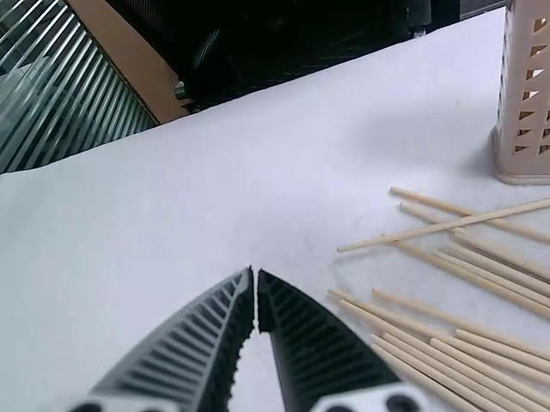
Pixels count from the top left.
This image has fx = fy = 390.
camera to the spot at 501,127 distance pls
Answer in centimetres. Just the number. 26.5
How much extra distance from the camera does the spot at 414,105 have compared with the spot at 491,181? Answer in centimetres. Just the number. 8.3
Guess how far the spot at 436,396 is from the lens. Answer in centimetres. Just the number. 21.6
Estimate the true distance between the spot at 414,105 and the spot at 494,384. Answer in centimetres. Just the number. 24.5
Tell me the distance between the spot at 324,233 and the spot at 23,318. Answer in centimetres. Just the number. 29.9
